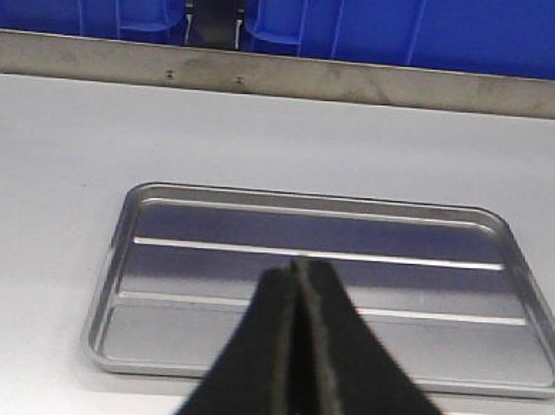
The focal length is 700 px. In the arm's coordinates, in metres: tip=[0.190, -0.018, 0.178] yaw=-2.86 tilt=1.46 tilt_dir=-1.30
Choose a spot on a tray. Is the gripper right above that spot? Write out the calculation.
Tray: pixel (437, 277)
Where the gripper would land: below the image
Error right in the image: about 0.093 m
Error up in the image: about 0.229 m
Image right, in the arm's axes = (cos(yaw), sin(yaw)) = (cos(-2.86), sin(-2.86)) = (-0.961, -0.278)
Image up, in the arm's axes = (-sin(yaw), cos(yaw)) = (0.278, -0.961)
Move = error right * image right + error up * image up = 0.093 * (-0.961, -0.278) + 0.229 * (0.278, -0.961) = (-0.026, -0.246) m
Goal = tip + move = (0.190, -0.018) + (-0.026, -0.246) = (0.164, -0.264) m
Length of the move = sqrt((-0.026)^2 + (-0.246)^2) = 0.247 m
Lined up (within 0.02 m)? 0.247 >= 0.02, so no
